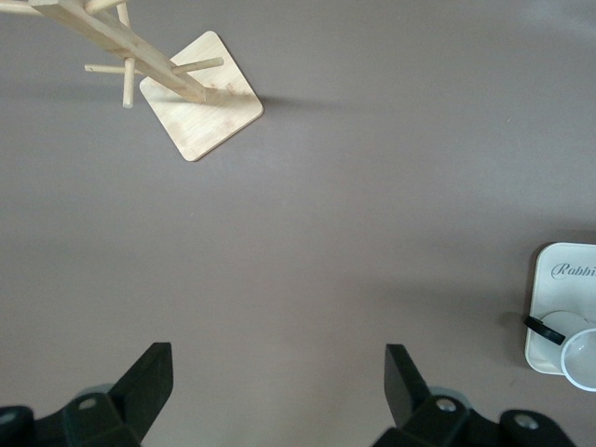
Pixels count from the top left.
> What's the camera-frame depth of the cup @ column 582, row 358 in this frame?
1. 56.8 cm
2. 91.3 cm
1
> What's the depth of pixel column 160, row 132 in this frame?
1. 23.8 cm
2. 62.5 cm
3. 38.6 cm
2
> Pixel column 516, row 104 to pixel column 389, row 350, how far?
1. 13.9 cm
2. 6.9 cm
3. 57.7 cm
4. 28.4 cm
3
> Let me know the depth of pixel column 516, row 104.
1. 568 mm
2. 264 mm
1
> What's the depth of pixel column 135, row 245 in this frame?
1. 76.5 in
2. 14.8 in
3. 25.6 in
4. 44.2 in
3
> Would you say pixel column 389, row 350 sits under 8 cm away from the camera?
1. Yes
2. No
2
